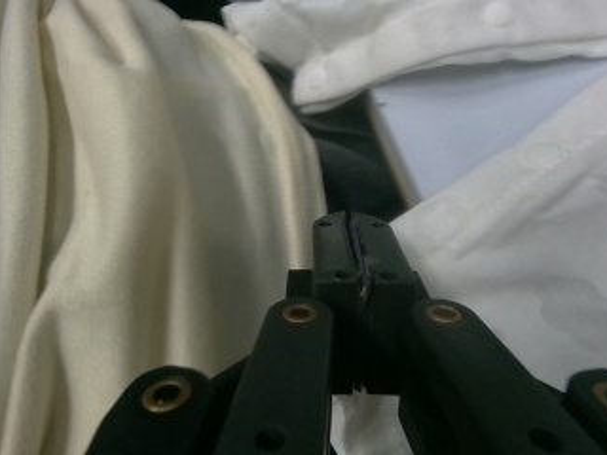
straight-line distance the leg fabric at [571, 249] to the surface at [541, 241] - 1 cm.
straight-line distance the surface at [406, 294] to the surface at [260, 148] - 10 cm.
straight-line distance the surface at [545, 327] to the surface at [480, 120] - 8 cm.
